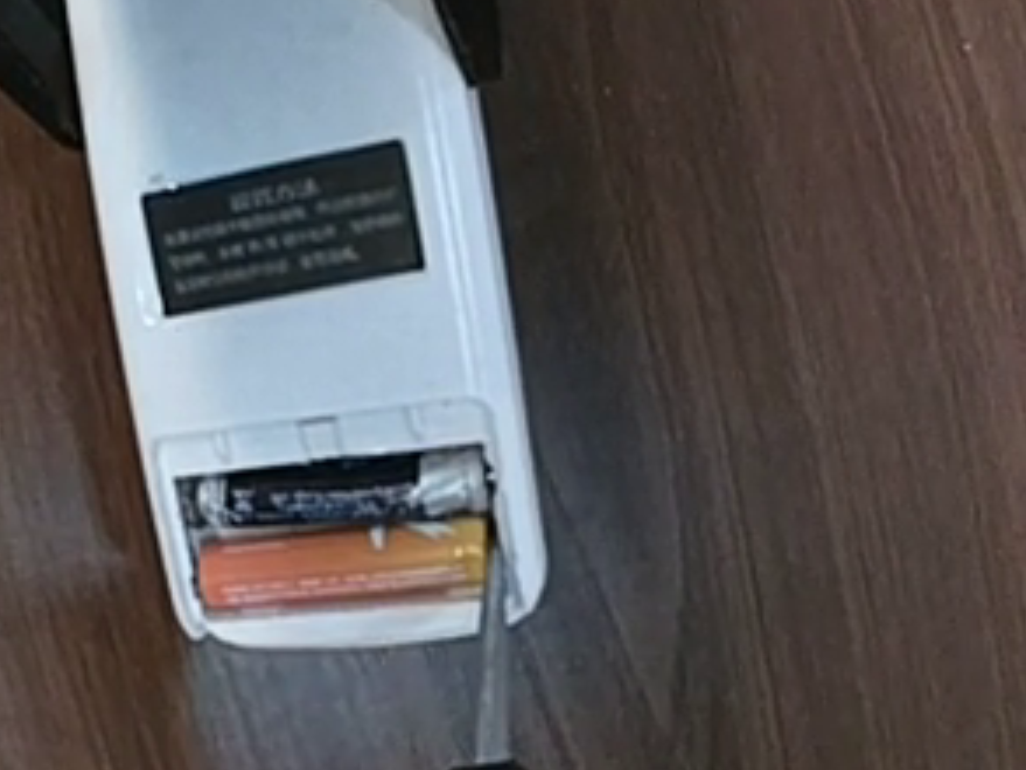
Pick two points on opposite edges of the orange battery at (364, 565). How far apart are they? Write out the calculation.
Actual size ≈ 4.1 cm
Edges: (199, 579), (486, 556)
Size in pixels = sqrt((486 - 199)^2 + (579 - 556)^2) = 288 px
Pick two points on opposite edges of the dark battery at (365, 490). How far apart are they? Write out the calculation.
Actual size ≈ 4.3 cm
Edges: (183, 508), (483, 480)
Size in pixels = sqrt((483 - 183)^2 + (508 - 480)^2) = 301 px
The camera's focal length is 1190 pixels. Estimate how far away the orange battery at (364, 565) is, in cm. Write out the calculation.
Distance = focal length * actual size / size in pixels = 1190 * 4.1 / 288 = 16.9 cm
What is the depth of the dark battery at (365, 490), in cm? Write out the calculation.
Distance = focal length * actual size / size in pixels = 1190 * 4.3 / 301 = 17.0 cm
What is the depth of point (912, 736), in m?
0.290
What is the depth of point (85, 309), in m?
0.234
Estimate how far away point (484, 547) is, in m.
0.160
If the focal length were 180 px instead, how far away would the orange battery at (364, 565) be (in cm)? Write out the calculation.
Distance = focal length * actual size / size in pixels = 180 * 4.1 / 288 = 2.6 cm
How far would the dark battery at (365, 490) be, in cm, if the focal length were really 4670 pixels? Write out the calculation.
Distance = focal length * actual size / size in pixels = 4670 * 4.3 / 301 = 66.7 cm
